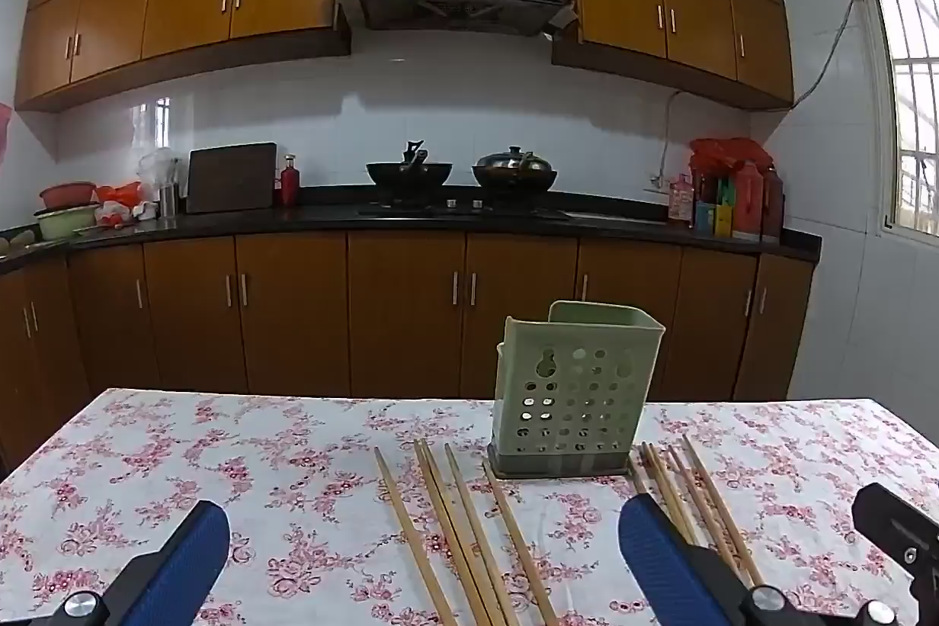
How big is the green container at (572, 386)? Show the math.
Real size: about 15.5 cm
Edges: (568, 476), (584, 302)
Size in pixels = sqrt((584 - 568)^2 + (476 - 302)^2) = 175 px
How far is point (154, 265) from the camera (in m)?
1.444
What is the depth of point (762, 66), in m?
1.349
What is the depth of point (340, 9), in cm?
135.8
